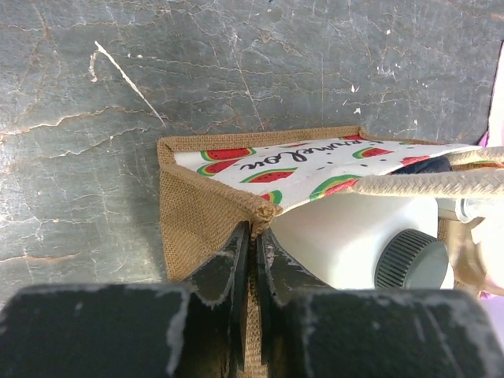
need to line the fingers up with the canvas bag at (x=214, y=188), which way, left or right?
left
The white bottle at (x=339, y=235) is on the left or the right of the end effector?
right
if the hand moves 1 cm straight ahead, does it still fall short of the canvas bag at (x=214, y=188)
yes
